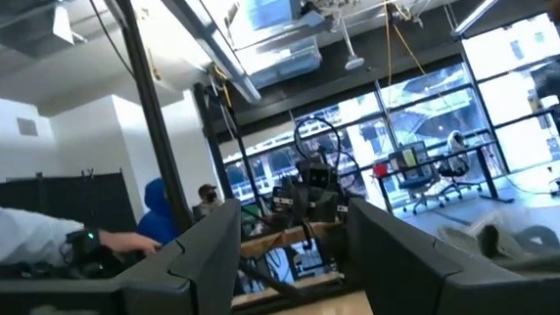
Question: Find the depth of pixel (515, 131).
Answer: 409.7 cm.

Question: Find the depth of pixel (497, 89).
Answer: 415.1 cm.

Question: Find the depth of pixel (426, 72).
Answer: 437.0 cm.

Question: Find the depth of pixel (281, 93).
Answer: 467.9 cm.

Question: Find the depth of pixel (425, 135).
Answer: 437.1 cm.

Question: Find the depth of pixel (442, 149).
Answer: 429.2 cm.

